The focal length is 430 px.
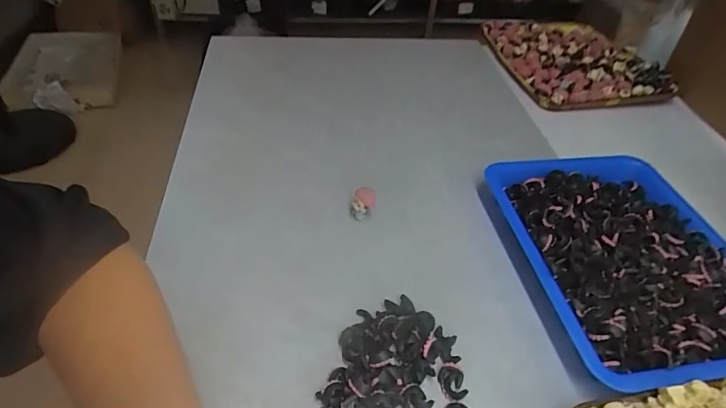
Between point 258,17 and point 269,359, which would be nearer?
point 269,359

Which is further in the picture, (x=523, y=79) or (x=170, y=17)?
(x=170, y=17)

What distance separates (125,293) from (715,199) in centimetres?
56.6

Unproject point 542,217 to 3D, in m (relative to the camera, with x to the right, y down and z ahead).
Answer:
(0.144, 0.011, 0.345)

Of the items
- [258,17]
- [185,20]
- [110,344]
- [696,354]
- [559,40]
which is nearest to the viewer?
[110,344]

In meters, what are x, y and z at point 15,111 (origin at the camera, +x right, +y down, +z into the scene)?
(-1.249, -0.333, 1.547)

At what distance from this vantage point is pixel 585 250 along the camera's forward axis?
32.9 centimetres

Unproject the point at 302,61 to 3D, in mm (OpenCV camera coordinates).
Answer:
(-91, -215, 647)

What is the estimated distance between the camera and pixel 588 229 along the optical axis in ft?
1.112

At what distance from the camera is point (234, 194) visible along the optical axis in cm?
85.1

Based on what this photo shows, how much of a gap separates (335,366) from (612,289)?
0.658 ft

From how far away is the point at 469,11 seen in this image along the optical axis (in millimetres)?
2180

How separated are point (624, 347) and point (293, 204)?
645mm

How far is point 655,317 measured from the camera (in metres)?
0.290

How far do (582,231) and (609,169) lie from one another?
12.1 cm

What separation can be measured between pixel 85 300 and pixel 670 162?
22.68 inches

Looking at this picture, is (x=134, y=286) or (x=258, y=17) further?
(x=258, y=17)

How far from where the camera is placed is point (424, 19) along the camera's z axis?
215.7 centimetres

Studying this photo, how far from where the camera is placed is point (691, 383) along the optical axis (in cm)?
26.3

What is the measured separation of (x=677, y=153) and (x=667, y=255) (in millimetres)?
237

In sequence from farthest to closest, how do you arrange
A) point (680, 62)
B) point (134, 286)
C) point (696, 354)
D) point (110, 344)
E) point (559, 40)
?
point (559, 40), point (680, 62), point (696, 354), point (134, 286), point (110, 344)

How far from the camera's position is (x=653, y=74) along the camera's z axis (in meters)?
0.558

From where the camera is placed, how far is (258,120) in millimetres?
692
